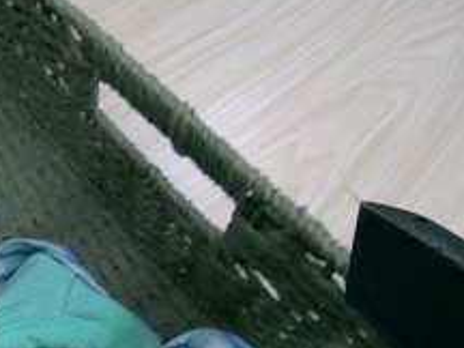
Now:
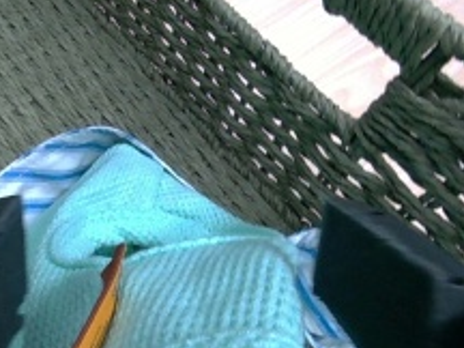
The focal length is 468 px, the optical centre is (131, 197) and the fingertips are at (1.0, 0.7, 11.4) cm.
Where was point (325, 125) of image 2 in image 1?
[202, 237]
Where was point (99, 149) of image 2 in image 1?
[23, 256]
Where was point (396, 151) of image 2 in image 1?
[251, 265]
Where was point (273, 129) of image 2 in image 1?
[171, 234]
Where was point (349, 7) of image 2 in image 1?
[189, 155]
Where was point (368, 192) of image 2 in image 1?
[243, 293]
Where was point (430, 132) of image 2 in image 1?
[266, 254]
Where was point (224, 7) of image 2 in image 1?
[116, 135]
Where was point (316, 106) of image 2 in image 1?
[192, 221]
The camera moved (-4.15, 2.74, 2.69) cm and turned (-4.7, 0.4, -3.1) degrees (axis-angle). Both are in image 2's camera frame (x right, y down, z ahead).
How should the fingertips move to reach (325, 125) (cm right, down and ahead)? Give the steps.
Match in image 1: (202, 237)
Lens distortion: small
With the camera's turn undone = (202, 237) rotated by (4.7, -0.4, 3.1) degrees = (197, 202)
Parallax in x = 197 - 325 = -128 px
Pixels from centre = 197 - 131 = 66 px
Depth = (focal length × move right - pixels from centre × move ahead) / parallax = (468 × (-4.15) - 66 × 2.69) / (-128) = (-1942.2 - 177.54) / (-128) = -2119.74 / (-128) = 16.6 cm
Right of the camera = (x - centre x) × depth / focal length = (325 - 131) × 16.6 / 468 = 6.9 cm
Down from the camera = (y - centre y) × depth / focal length = (125 - 197) × 16.6 / 468 = -2.6 cm
From the fingertips = (right, down, depth) - fingertips = (6.9, -2.6, 16.6) - (1.0, 0.7, 11.4) = (5.9, -3.3, 5.2) cm
Is that point where the fingertips would close? no
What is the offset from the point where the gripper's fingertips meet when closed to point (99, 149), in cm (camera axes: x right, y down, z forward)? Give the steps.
Match in image 1: (23, 256)
Lens distortion: small
With the camera's turn undone = (23, 256) rotated by (4.7, -0.4, 3.1) degrees = (18, 211)
Parallax in x = 18 - 99 = -81 px
Pixels from centre = 18 - 131 = -113 px
Depth = (focal length × move right - pixels from centre × move ahead) / parallax = (468 × (-4.15) - (-113) × 2.69) / (-81) = (-1942.2 - (-303.97)) / (-81) = -1638.23 / (-81) = 20.2 cm
Right of the camera = (x - centre x) × depth / focal length = (99 - 131) × 20.2 / 468 = -1.4 cm
Down from the camera = (y - centre y) × depth / focal length = (149 - 197) × 20.2 / 468 = -2.1 cm
From the fingertips = (right, down, depth) - fingertips = (-1.4, -2.1, 20.2) - (1.0, 0.7, 11.4) = (-2.4, -2.8, 8.8) cm
Is that point where the fingertips would close? no
